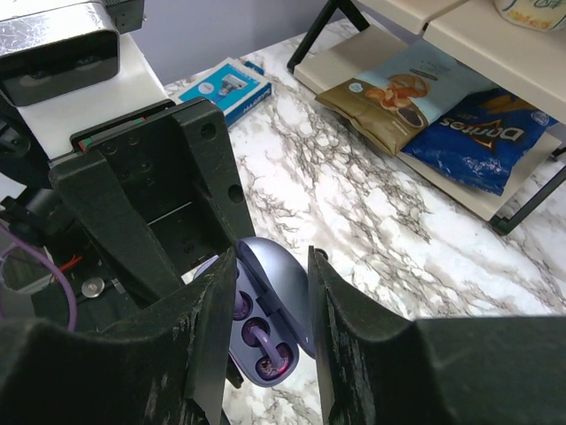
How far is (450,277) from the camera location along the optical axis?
511mm

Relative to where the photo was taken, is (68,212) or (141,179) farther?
(68,212)

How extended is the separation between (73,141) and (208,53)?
0.68 metres

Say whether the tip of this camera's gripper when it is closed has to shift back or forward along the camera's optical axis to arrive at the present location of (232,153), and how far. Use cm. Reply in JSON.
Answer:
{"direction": "forward", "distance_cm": 1.9}

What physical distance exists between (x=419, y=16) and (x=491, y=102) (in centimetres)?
27.4

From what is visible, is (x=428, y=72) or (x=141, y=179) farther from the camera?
(x=428, y=72)

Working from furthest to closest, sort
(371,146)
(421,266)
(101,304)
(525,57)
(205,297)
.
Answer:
1. (371,146)
2. (421,266)
3. (101,304)
4. (525,57)
5. (205,297)

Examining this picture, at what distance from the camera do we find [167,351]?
6.4cm

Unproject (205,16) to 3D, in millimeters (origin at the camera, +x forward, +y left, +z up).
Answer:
(678, 157, 390)

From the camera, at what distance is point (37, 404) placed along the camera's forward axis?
3.6 centimetres

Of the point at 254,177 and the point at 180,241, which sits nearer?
the point at 180,241

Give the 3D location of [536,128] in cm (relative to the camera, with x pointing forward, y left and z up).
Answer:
(53.1, -38.9, 13.2)

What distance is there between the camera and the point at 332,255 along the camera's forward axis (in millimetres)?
524

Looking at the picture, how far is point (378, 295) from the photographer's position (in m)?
0.49

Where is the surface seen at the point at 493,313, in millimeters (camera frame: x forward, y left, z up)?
(485, -293, -140)

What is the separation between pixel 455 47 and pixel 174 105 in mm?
408

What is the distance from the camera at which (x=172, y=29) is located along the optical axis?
26.03 inches

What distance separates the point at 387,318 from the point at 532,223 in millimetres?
617

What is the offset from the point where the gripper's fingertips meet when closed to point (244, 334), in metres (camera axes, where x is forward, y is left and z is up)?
(0.007, 0.012, -0.034)

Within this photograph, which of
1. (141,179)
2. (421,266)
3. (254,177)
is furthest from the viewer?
(254,177)

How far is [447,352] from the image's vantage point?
0.03m

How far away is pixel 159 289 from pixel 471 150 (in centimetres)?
52.3

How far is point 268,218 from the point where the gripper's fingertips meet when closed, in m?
0.41

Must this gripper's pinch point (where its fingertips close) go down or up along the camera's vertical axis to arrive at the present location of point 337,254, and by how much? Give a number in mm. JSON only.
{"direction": "down", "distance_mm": 41}

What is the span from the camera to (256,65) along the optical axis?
0.71 m

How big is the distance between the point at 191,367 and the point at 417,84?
65.8 cm

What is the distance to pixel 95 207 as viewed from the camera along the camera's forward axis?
139 millimetres
